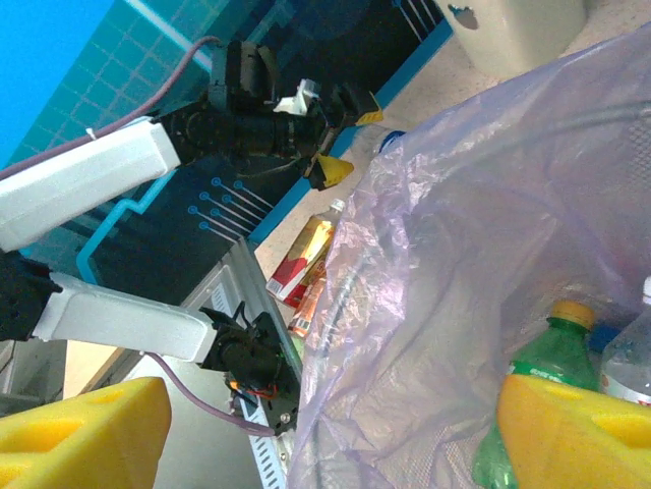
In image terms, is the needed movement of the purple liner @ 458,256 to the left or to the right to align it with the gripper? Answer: Left.
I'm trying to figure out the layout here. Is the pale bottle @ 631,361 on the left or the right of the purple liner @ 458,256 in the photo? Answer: Right.
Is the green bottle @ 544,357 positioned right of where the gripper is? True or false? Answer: True.
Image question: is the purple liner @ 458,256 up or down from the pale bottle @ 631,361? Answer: Up.
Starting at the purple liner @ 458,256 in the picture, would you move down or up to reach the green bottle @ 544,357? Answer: Down.
